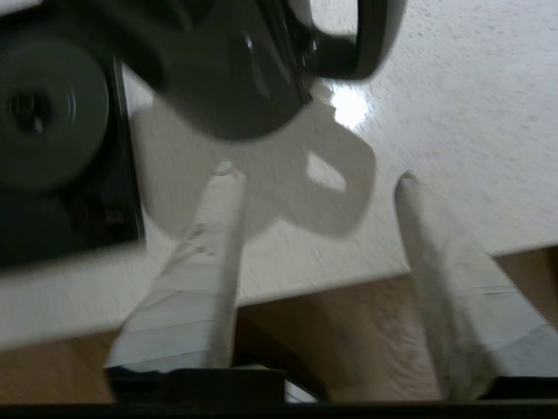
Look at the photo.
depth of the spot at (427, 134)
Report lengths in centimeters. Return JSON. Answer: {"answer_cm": 29.7}
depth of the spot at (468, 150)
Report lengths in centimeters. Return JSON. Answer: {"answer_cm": 29.1}
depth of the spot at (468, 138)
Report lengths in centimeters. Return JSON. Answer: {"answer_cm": 29.2}
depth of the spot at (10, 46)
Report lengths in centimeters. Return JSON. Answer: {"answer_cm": 37.3}
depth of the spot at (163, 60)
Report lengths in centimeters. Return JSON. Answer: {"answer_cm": 19.2}
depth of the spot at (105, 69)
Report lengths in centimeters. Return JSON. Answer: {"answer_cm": 34.1}
